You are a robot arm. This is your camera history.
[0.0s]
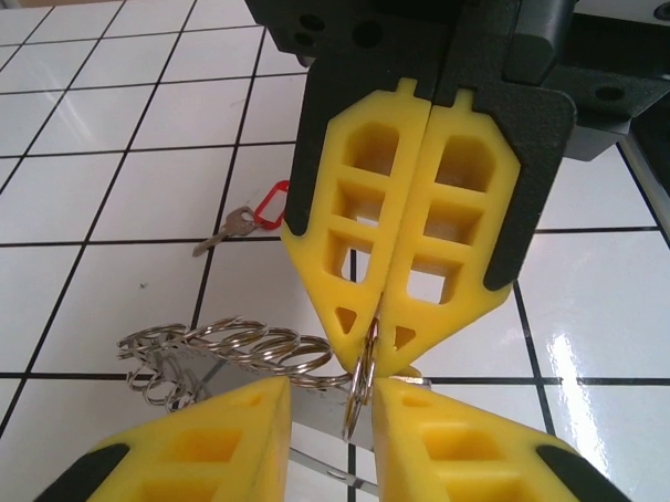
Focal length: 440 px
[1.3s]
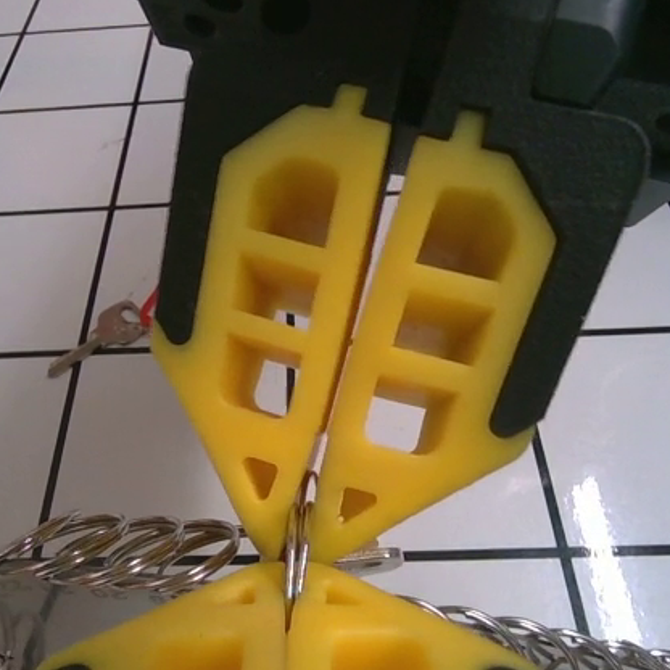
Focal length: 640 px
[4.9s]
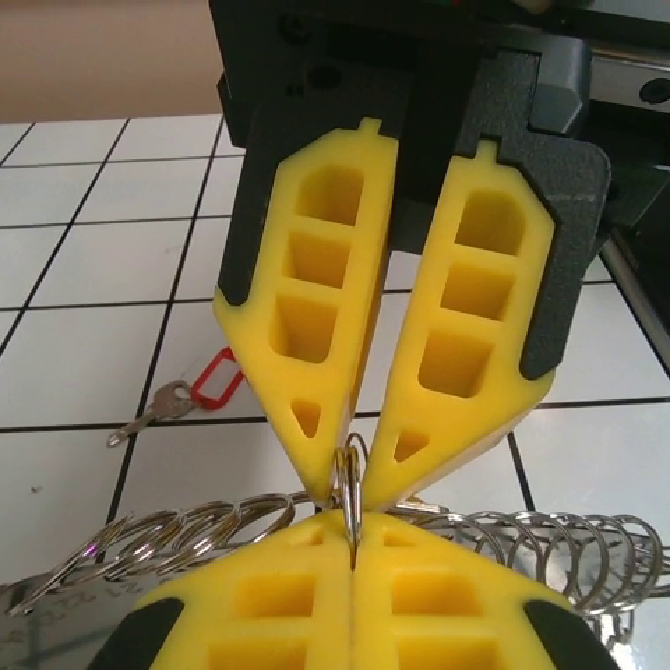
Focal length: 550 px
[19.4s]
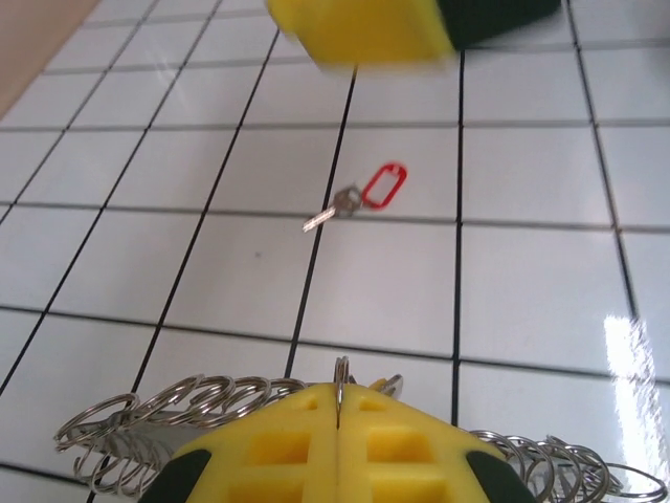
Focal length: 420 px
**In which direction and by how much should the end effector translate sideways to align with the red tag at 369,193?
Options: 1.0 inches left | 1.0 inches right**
1.0 inches right

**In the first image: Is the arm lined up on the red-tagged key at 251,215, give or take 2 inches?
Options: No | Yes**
No

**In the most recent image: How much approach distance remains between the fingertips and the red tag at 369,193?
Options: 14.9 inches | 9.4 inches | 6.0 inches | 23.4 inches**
9.4 inches

